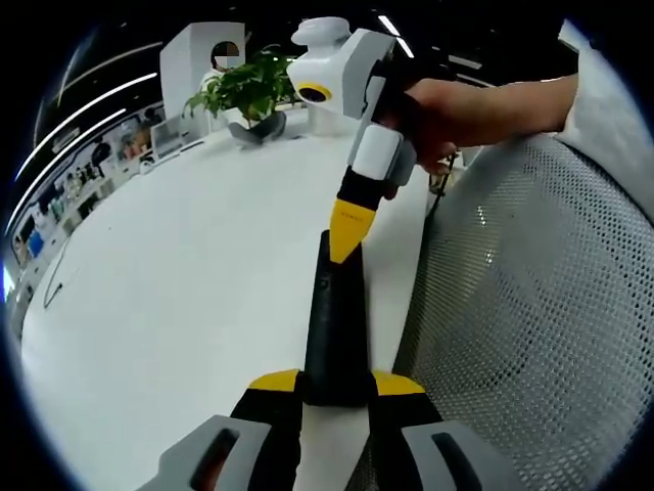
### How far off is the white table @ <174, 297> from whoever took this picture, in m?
0.167 metres

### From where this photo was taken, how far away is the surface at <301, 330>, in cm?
14.8 centimetres

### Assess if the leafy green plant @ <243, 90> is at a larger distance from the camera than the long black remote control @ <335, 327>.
yes

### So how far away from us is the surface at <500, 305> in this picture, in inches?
4.3 inches

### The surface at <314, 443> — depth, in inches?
3.6 inches

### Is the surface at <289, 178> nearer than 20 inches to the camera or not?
yes

